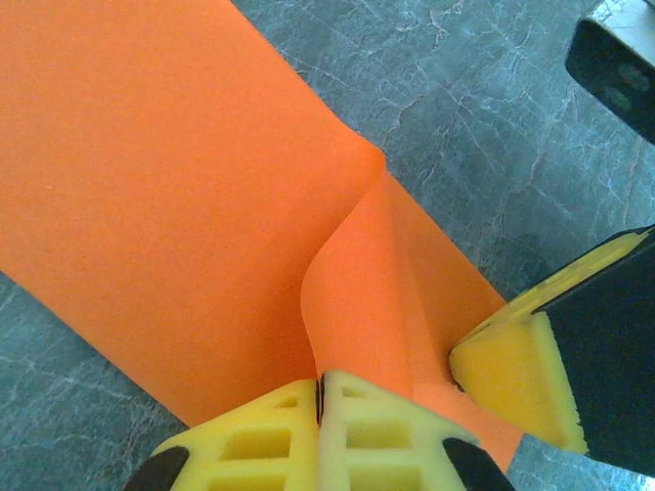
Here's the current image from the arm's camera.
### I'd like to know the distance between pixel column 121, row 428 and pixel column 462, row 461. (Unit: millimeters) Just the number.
76

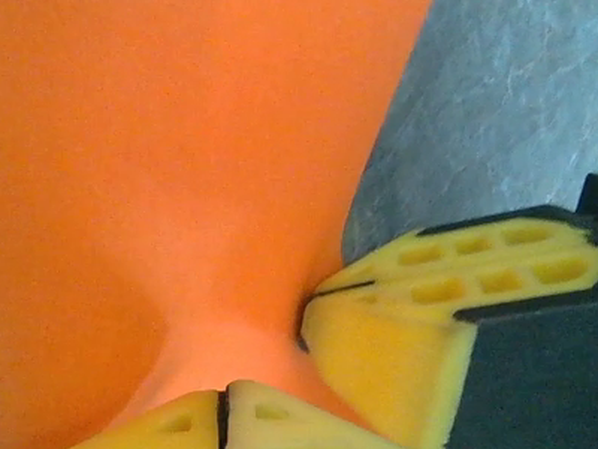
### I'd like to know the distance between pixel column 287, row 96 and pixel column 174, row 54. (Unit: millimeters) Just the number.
28

